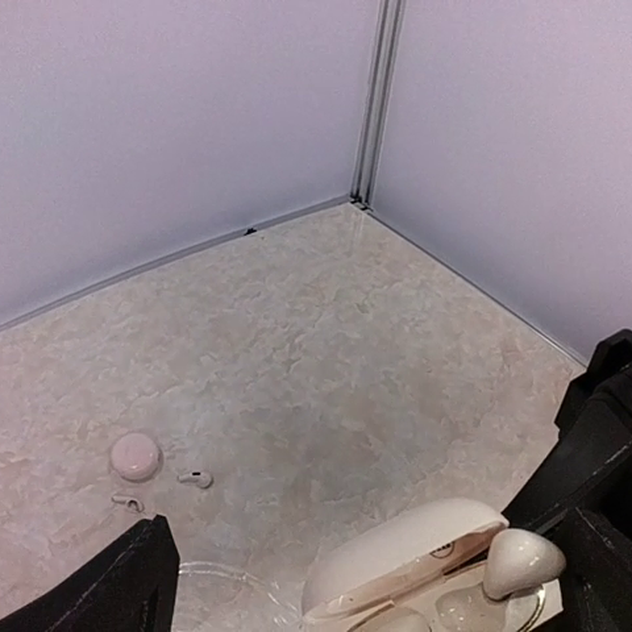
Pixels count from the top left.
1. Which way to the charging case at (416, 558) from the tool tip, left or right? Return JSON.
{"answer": "right"}
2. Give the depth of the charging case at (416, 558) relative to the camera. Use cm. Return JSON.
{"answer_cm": 9.2}
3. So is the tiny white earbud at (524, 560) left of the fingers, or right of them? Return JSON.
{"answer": "right"}
